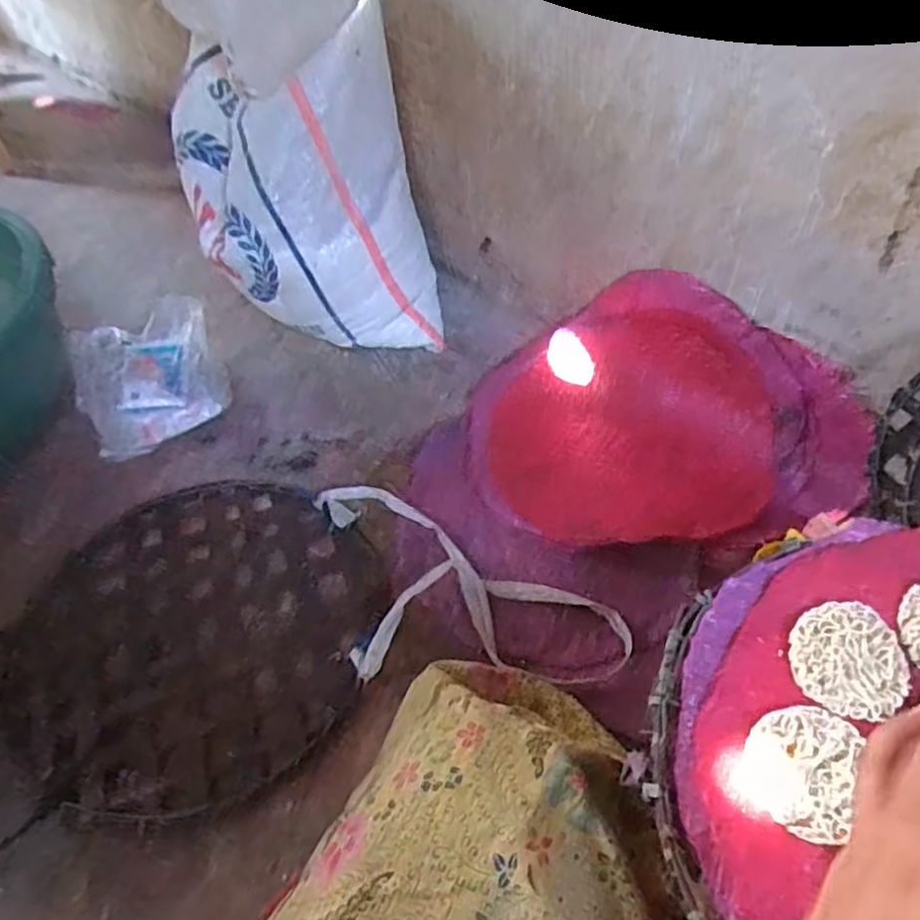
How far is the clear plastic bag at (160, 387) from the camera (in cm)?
86.2
